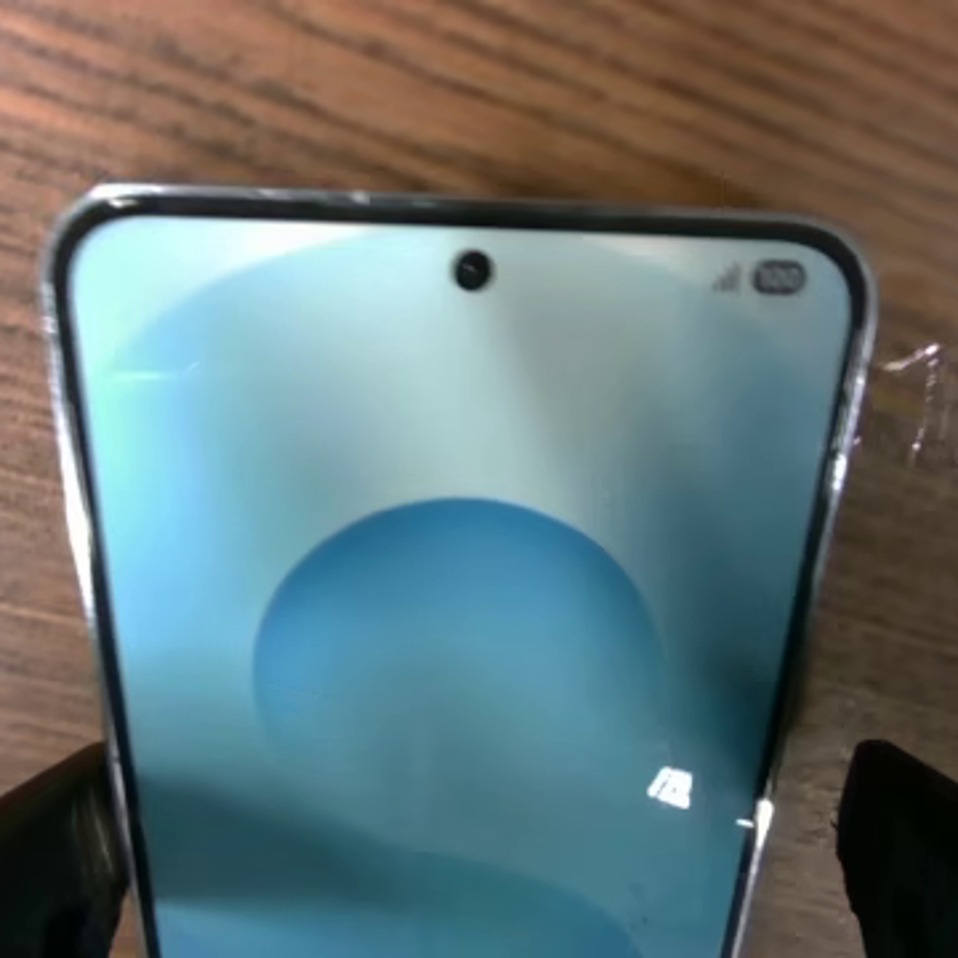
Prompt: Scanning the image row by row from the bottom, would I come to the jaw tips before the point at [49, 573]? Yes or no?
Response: yes

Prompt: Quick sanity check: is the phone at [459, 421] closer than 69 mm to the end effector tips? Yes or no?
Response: yes

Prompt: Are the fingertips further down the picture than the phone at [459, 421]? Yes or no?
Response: yes

